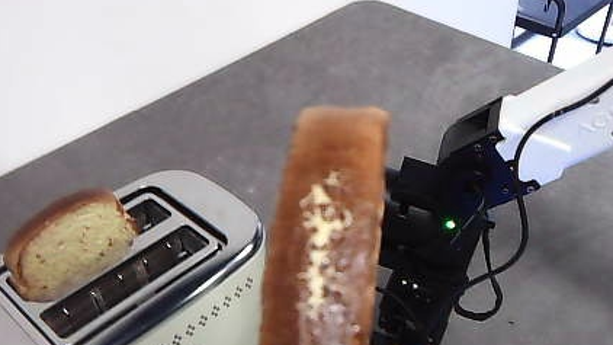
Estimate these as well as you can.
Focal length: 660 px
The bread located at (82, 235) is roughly 6 cm across.
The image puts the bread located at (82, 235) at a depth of 53 cm.
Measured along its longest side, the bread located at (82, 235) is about 10 cm.
